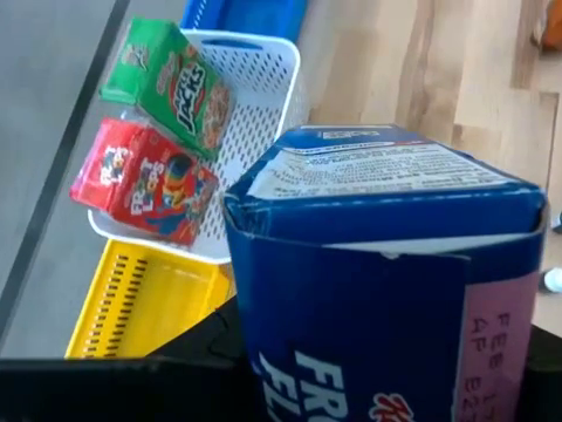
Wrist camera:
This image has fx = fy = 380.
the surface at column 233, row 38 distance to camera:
34 centimeters
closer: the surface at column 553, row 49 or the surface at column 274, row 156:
The surface at column 274, row 156
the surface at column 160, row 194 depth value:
32 centimeters
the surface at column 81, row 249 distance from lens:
149 centimeters
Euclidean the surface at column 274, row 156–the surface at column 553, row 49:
39 centimeters
